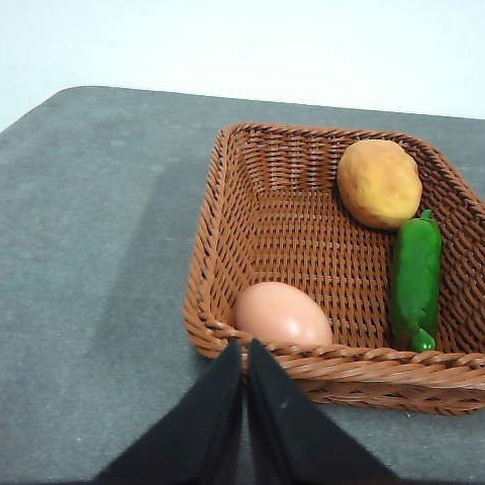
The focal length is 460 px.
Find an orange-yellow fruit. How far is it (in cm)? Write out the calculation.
Position in the image: (379, 183)
Opposite edges: (336, 184), (421, 184)
Size in pixels = 421 - 336 = 85 px
Real size ≈ 6.8 cm
Distance from the camera = focal length * real size / size in pixels = 460 * 6.8 / 85 = 36.8 cm
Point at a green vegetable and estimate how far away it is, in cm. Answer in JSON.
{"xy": [415, 278], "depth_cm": 29.1}
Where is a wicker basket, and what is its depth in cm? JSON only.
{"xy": [218, 253], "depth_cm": 26.2}
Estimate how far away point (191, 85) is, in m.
0.69
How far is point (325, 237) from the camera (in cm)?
37.2
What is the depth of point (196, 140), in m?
0.55
